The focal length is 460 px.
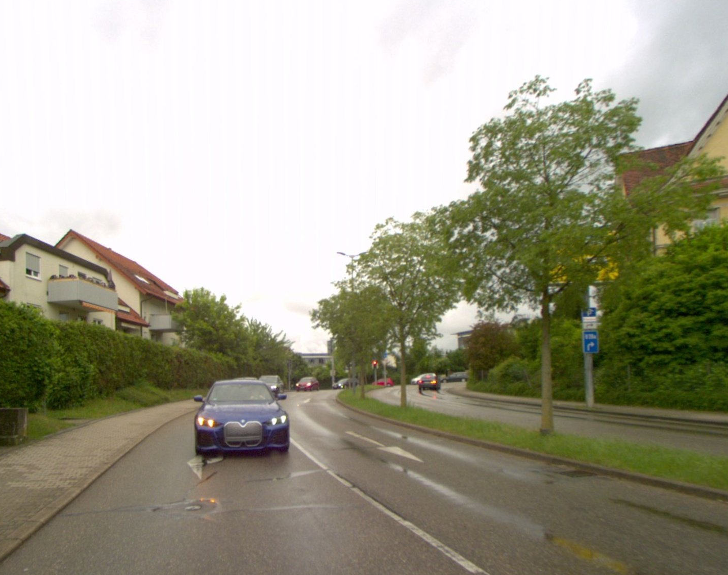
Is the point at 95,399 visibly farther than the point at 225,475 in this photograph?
Yes

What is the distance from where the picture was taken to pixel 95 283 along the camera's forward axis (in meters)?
26.3

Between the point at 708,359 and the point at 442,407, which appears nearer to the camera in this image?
the point at 708,359

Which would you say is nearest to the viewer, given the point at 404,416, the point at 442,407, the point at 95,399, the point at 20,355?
the point at 20,355

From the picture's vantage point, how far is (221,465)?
7805 millimetres

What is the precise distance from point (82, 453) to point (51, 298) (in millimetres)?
20534

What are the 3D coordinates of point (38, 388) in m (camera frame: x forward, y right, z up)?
(11.08, -8.81, -2.60)

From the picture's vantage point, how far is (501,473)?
8307 millimetres

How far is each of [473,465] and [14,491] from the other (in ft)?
25.7

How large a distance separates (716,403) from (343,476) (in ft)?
50.3

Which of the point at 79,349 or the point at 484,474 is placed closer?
the point at 484,474

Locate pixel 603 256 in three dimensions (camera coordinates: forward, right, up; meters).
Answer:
(8.62, 3.84, 0.40)

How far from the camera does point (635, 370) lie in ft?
67.4

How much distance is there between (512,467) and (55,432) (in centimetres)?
1090

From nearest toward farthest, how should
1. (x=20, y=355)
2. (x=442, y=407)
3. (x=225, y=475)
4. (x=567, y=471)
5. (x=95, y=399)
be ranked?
(x=225, y=475) < (x=567, y=471) < (x=20, y=355) < (x=95, y=399) < (x=442, y=407)

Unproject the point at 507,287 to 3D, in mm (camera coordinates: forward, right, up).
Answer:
(9766, 2695, -85)

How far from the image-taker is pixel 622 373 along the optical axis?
21.2m

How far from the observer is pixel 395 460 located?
359 inches

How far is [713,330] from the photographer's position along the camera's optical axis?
19352 millimetres

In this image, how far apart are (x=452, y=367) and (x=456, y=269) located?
69.3 m

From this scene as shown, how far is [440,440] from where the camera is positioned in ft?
37.6

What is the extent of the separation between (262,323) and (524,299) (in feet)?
156

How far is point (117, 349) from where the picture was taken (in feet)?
63.0
